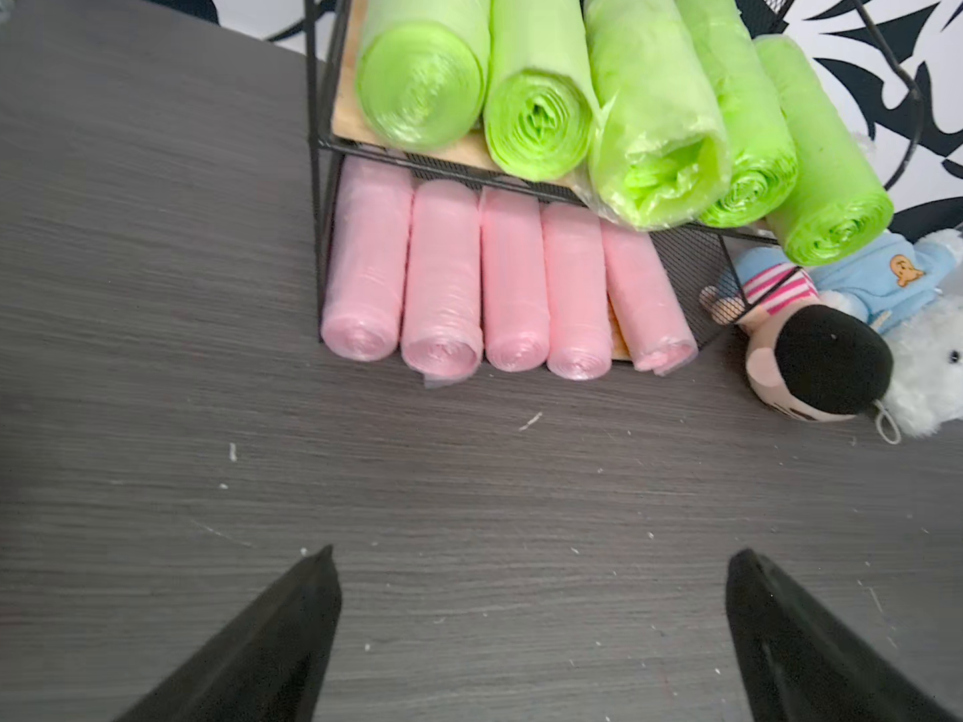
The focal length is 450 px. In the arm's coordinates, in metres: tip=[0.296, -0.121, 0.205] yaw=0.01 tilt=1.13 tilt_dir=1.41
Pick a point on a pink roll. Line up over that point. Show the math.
Pink roll: pixel (581, 344)
Spot straight below the gripper: (405, 642)
Gap right in the picture ≈ 0.089 m
Gap up in the picture ≈ 0.160 m
Picture right, in the arm's axes = (cos(yaw), sin(yaw)) = (cos(0.01), sin(0.01)) = (1.000, 0.010)
Picture up, in the arm's axes = (-sin(yaw), cos(yaw)) = (-0.010, 1.000)
Move = gap right × picture right + gap up × picture up = 0.089 × (1.000, 0.010) + 0.160 × (-0.010, 1.000) = (0.087, 0.161) m
New position = tip + move = (0.296, -0.121) + (0.087, 0.161) = (0.383, 0.040) m
Length of the move = √(0.087² + 0.161²) = 0.183 m
Lined up before the move (within 0.02 m)? 0.183 ≥ 0.02, so no
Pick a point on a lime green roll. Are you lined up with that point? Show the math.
Lime green roll: pixel (763, 153)
Spot straight below the gripper: (405, 642)
Gap right in the picture ≈ 0.105 m
Gap up in the picture ≈ 0.162 m
Picture right, in the arm's axes = (cos(yaw), sin(yaw)) = (cos(0.01), sin(0.01)) = (1.000, 0.010)
Picture up, in the arm's axes = (-sin(yaw), cos(yaw)) = (-0.010, 1.000)
Move = gap right × picture right + gap up × picture up = 0.105 × (1.000, 0.010) + 0.162 × (-0.010, 1.000) = (0.103, 0.163) m
New position = tip + move = (0.296, -0.121) + (0.103, 0.163) = (0.399, 0.042) m
Length of the move = √(0.103² + 0.163²) = 0.193 m
Lined up (within 0.02 m)? 0.193 ≥ 0.02, so no
